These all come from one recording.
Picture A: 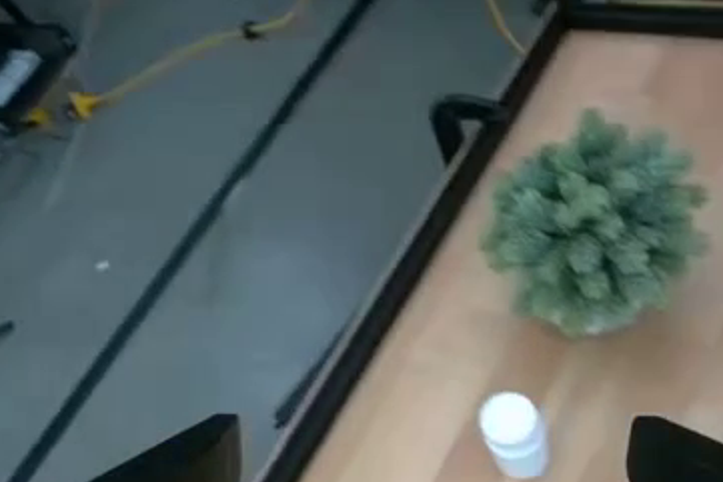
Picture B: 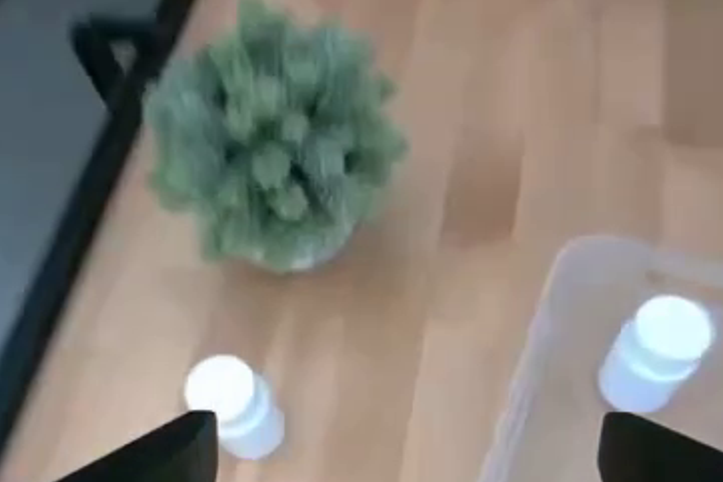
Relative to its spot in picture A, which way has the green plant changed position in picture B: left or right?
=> left
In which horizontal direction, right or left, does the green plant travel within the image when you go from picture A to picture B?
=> left
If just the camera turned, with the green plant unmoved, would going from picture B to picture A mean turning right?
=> no
